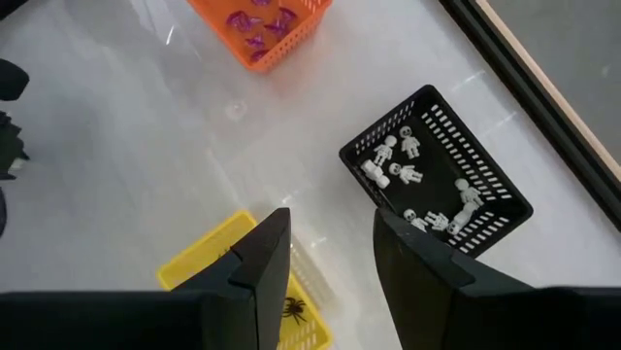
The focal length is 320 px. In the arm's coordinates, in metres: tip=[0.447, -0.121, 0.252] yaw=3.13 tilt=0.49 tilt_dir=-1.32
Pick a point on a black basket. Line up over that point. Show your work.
Black basket: pixel (437, 175)
Where the gripper would land: (349, 215)
Gap right in the picture ≈ 0.096 m
Gap up in the picture ≈ 0.043 m
Picture right, in the arm's axes = (cos(yaw), sin(yaw)) = (cos(3.13), sin(3.13)) = (-1.000, 0.012)
Picture up, in the arm's axes = (-sin(yaw), cos(yaw)) = (-0.012, -1.000)
Move = gap right × picture right + gap up × picture up = 0.096 × (-1.000, 0.012) + 0.043 × (-0.012, -1.000) = (-0.097, -0.042) m
New position = tip + move = (0.447, -0.121) + (-0.097, -0.042) = (0.350, -0.163) m
Distance to move = √((-0.097)² + (-0.042)²) = 0.106 m
Lined up before the move (within 0.02 m)? 0.106 ≥ 0.02, so no
